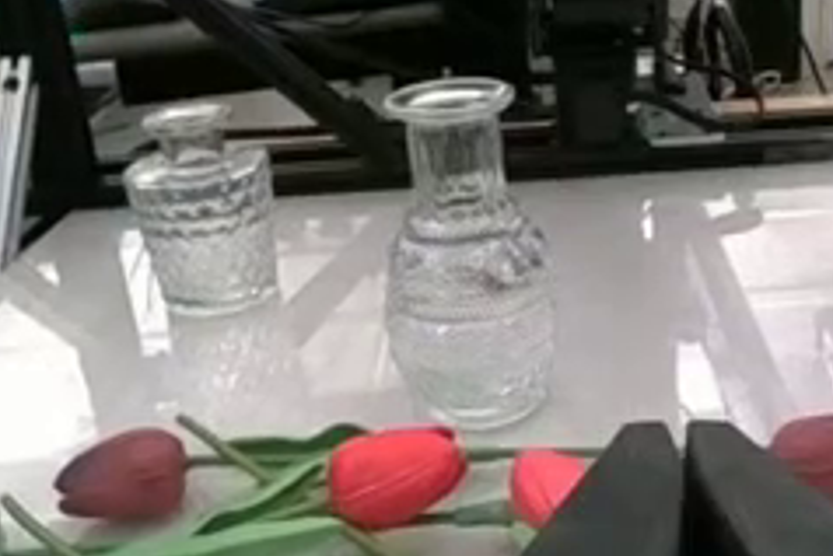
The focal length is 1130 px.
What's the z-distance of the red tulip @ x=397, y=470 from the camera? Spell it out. thirty-eight centimetres
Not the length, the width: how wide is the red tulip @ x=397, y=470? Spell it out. three centimetres
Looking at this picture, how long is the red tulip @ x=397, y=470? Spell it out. five centimetres
